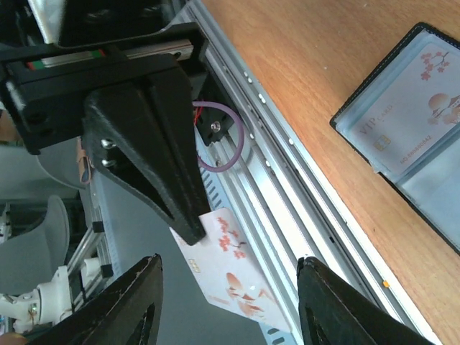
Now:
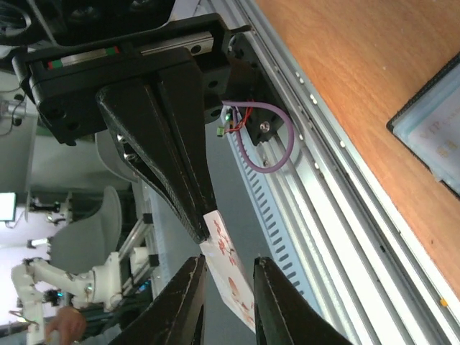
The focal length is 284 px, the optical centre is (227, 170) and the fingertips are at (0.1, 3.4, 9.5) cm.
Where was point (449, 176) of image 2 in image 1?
[385, 168]
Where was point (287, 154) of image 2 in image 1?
[238, 151]
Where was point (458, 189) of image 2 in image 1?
[393, 179]
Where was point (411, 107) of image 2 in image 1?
[350, 104]
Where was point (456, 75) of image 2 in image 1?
[387, 75]
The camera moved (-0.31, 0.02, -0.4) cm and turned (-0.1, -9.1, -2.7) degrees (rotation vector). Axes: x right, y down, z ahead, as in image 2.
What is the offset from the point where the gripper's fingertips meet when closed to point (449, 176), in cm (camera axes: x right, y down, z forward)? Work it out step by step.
In image 1: (385, 168)
Lens distortion: small
Without the rotation = (385, 168) rotated by (0.1, 9.1, 2.7) degrees = (450, 177)
Parallax in x = 450 - 449 = 1 px, too small to triangulate
Depth ~ 20.6 cm
Right of the camera ~ 16.3 cm
Down from the camera ~ 0.4 cm
Offset = (right, down, depth) - fingertips = (16.3, 0.4, 20.6) - (0.1, 3.4, 9.5) = (16.2, -3.0, 11.1) cm
Would the fingertips close on that exact spot? no
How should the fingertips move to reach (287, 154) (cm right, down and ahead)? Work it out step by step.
In image 1: (238, 151)
Lens distortion: small
Without the rotation = (238, 151) rotated by (0.1, 9.1, 2.7) degrees = (285, 152)
Parallax in x = 285 - 287 = -2 px, too small to triangulate
Depth ~ 34.5 cm
Right of the camera = (x - centre x) * depth / focal length = (287 - 227) * 34.5 / 284 = 7.3 cm
Down from the camera = (y - centre y) * depth / focal length = (154 - 170) * 34.5 / 284 = -1.9 cm
Offset = (right, down, depth) - fingertips = (7.3, -1.9, 34.5) - (0.1, 3.4, 9.5) = (7.2, -5.3, 25.0) cm
Would the fingertips close on that exact spot? no
